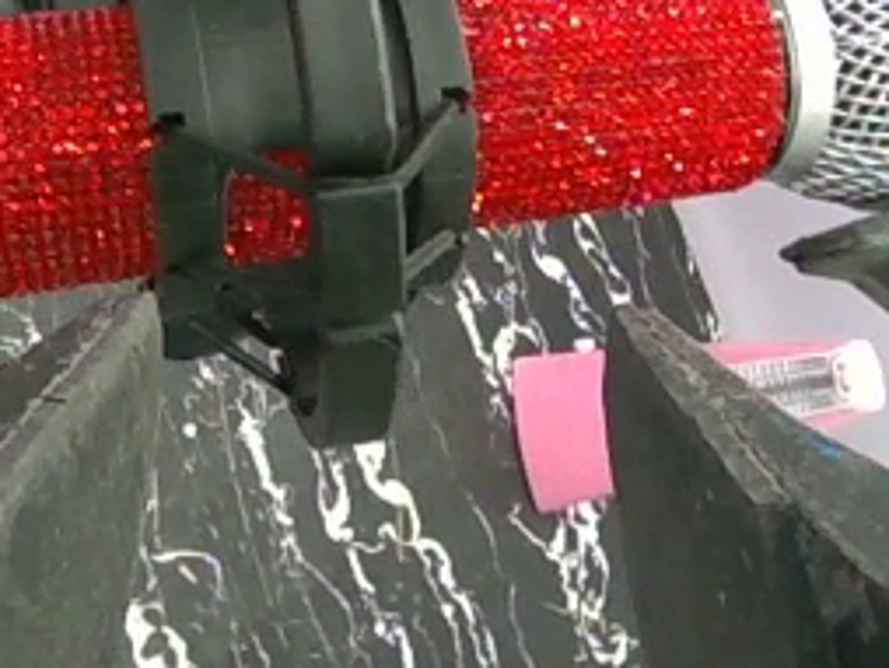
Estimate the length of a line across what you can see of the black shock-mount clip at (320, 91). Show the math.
Actual size ~ 4.2 cm
Edges: (155, 159), (459, 34)
Size in pixels = sqrt((459 - 155)**2 + (159 - 34)**2) = 329 px
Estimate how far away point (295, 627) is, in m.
0.657
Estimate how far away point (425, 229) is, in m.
0.173
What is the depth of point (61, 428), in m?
0.105
